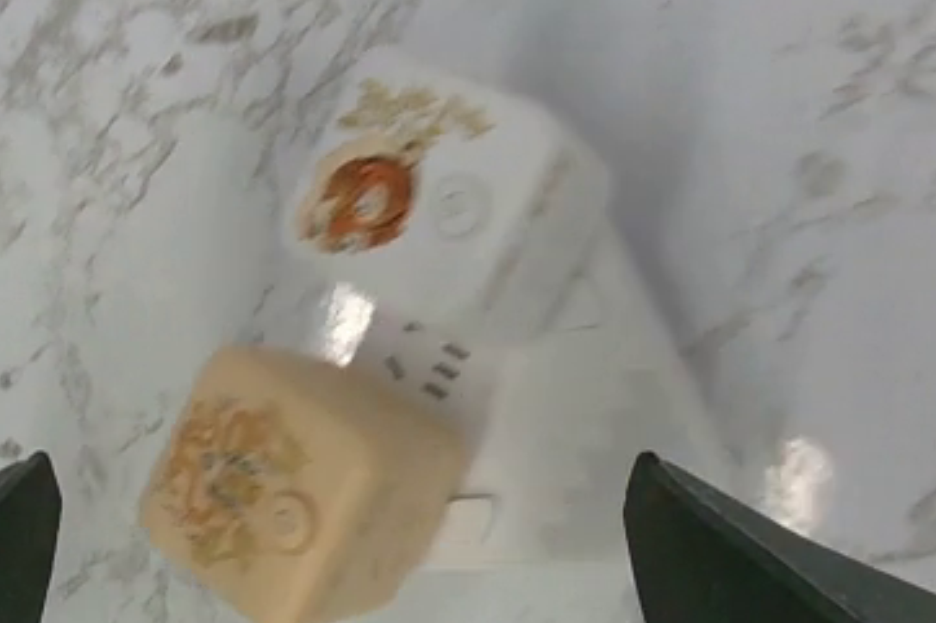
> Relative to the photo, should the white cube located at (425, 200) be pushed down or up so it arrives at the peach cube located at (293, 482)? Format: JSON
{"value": "down"}
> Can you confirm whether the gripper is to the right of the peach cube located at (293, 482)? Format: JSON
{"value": true}
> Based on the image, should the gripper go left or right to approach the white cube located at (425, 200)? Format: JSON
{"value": "right"}
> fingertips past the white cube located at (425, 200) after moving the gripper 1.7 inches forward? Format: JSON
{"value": false}
